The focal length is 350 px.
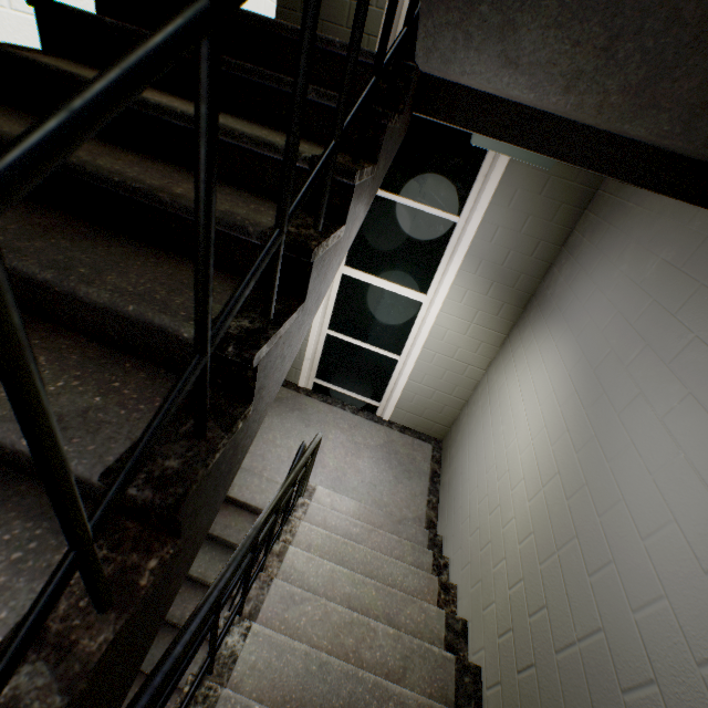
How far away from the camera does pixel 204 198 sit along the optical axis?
1.67ft

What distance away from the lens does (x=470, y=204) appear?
340 cm

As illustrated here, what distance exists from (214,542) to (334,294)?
289 centimetres

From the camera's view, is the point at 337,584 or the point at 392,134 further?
the point at 337,584

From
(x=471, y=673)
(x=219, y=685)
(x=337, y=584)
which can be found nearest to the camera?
(x=219, y=685)

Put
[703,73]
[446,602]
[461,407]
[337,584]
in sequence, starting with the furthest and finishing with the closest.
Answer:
[461,407]
[446,602]
[337,584]
[703,73]

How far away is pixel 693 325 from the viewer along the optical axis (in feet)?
5.04

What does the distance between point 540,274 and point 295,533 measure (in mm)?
3201

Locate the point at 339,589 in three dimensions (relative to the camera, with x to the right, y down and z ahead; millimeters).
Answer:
(-101, 1594, 2400)

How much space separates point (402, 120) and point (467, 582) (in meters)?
3.03

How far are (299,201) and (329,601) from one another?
2.30 metres

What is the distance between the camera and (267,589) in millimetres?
2137

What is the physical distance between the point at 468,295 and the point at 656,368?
7.13 ft

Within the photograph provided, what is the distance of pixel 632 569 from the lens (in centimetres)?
139

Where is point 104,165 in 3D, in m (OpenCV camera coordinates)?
(-0.76, -0.57, 1.07)

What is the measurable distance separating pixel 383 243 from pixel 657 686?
3.58 metres

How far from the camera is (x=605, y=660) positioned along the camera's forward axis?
1.36 meters

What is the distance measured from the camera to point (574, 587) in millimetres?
1640

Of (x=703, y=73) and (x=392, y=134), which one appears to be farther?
(x=392, y=134)

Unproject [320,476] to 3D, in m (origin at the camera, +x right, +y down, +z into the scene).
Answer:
(-0.37, 1.34, 3.87)

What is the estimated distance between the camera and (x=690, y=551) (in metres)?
1.21

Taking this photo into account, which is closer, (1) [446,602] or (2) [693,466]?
(2) [693,466]

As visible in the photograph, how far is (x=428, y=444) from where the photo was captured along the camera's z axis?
4.68m
